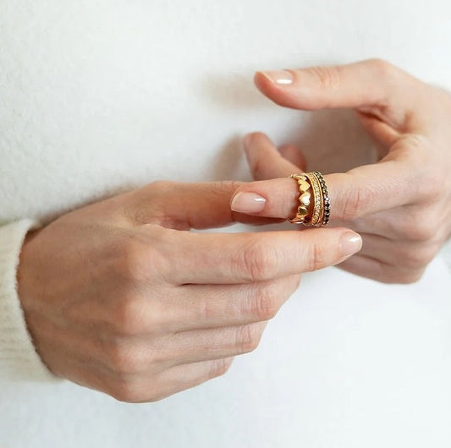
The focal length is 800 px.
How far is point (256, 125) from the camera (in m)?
0.360
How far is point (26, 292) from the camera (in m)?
0.319
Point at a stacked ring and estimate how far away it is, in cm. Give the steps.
Pixel: (310, 206)
Opposite edges: (310, 172), (313, 225)
Apparent size = √((313 - 310)² + (225 - 172)²) = 53 px
Real size ≈ 2.0 cm
Depth = focal length × real size / apparent size = 800 × 2.0 / 53 = 30.2 cm
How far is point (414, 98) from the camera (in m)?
0.360
